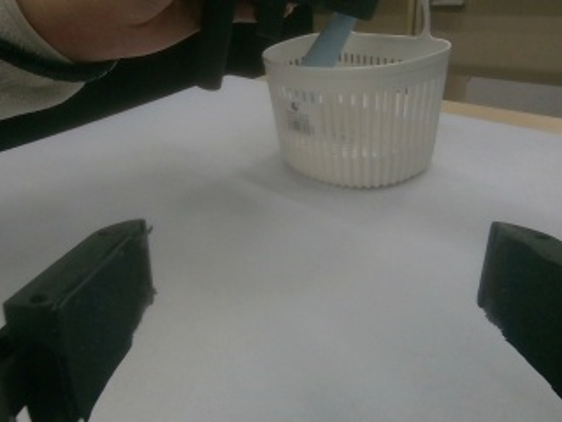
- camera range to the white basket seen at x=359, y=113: 11.3 inches
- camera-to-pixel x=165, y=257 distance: 10.8 inches
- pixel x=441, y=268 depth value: 9.4 inches
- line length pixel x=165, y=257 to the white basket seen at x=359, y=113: 7.0 inches
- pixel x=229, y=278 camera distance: 9.9 inches
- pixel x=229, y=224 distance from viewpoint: 11.8 inches
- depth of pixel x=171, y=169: 15.3 inches
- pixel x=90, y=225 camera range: 12.5 inches
